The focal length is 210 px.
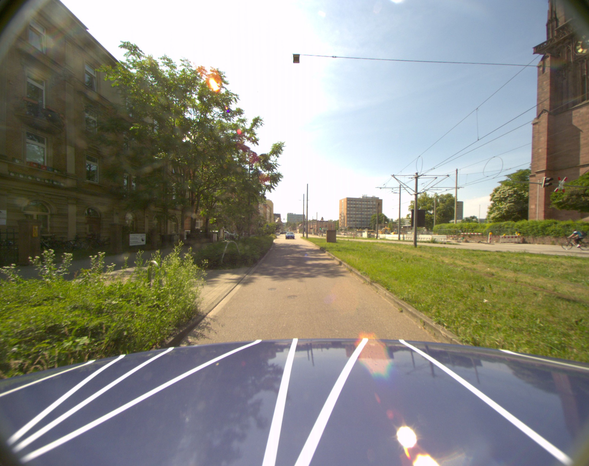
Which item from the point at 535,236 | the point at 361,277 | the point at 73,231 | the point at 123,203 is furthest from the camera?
the point at 535,236

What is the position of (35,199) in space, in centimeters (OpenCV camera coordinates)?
(-1579, -215, 1254)

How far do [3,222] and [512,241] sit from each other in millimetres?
46796

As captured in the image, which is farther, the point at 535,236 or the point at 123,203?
the point at 535,236

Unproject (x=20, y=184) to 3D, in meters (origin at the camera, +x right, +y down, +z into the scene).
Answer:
(-15.76, -2.88, 11.84)

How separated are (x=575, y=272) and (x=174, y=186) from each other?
73.4ft

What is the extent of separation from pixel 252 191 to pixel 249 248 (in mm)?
7441

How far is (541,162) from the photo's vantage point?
34.0 meters

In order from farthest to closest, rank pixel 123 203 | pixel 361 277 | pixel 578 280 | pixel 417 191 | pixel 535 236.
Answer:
pixel 535 236, pixel 417 191, pixel 123 203, pixel 578 280, pixel 361 277

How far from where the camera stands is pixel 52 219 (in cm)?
1356

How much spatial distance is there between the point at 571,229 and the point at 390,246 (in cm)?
1872

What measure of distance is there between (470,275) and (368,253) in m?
7.86

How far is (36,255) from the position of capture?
7.87 metres

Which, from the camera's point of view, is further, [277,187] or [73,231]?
[277,187]

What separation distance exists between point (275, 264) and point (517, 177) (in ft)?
233

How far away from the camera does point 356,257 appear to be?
12165 millimetres

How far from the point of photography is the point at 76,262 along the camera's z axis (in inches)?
381

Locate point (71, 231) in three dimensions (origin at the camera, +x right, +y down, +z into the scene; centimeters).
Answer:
(-1581, -23, 1455)

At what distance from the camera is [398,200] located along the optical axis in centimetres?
3672

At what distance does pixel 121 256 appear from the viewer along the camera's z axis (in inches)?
462

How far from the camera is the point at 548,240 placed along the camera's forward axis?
78.9ft

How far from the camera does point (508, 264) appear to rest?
11.0 meters

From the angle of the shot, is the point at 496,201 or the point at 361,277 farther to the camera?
the point at 496,201
